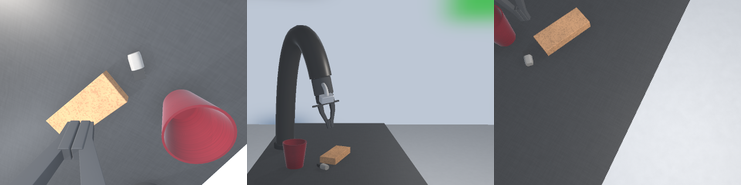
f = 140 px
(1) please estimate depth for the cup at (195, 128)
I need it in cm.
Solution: 22.2
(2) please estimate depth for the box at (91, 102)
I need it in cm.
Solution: 24.1
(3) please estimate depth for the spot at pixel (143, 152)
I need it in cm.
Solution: 29.3
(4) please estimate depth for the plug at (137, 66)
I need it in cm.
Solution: 21.8
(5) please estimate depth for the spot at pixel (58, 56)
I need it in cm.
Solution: 24.6
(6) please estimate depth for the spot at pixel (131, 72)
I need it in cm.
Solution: 24.0
